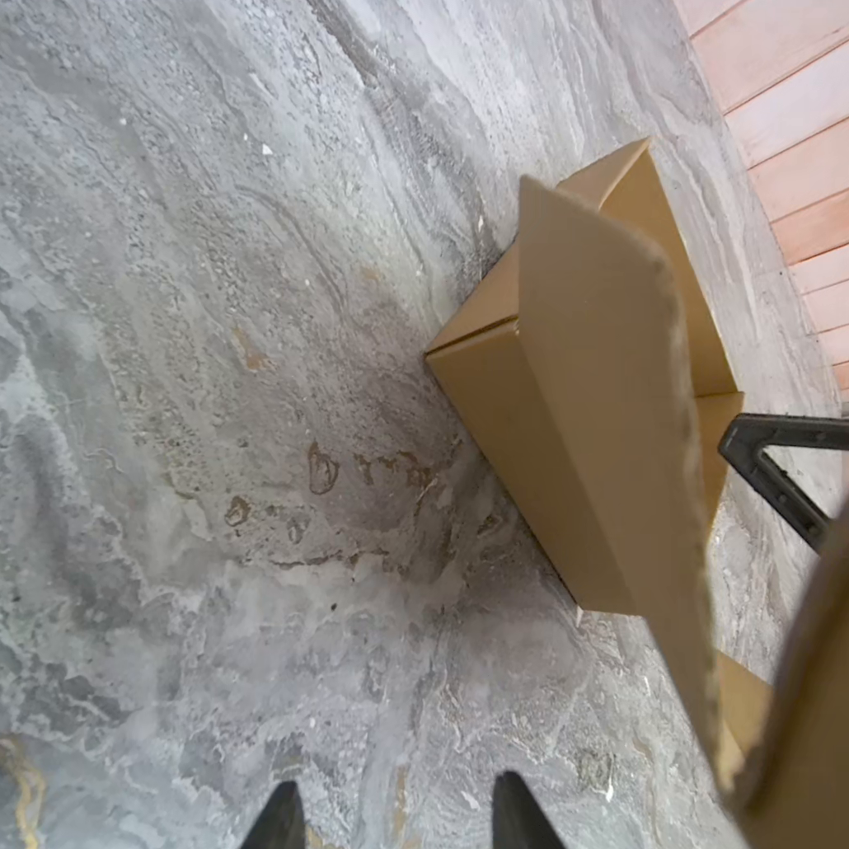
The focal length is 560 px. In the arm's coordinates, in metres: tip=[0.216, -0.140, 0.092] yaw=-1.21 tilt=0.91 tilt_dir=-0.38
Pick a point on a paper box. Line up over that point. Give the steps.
Paper box: pixel (482, 366)
Spot straight below the gripper: (197, 721)
Error right in the picture ≈ 0.092 m
Error up in the picture ≈ 0.111 m
Picture right, in the arm's axes = (cos(yaw), sin(yaw)) = (cos(-1.21), sin(-1.21)) = (0.353, -0.936)
Picture up, in the arm's axes = (-sin(yaw), cos(yaw)) = (0.936, 0.353)
Move = error right × picture right + error up × picture up = 0.092 × (0.353, -0.936) + 0.111 × (0.936, 0.353) = (0.136, -0.047) m
Target = tip + move = (0.216, -0.140) + (0.136, -0.047) = (0.352, -0.187) m
Distance to move = √(0.136² + (-0.047)²) = 0.144 m
Lined up already (within 0.02 m)? 0.144 ≥ 0.02, so no
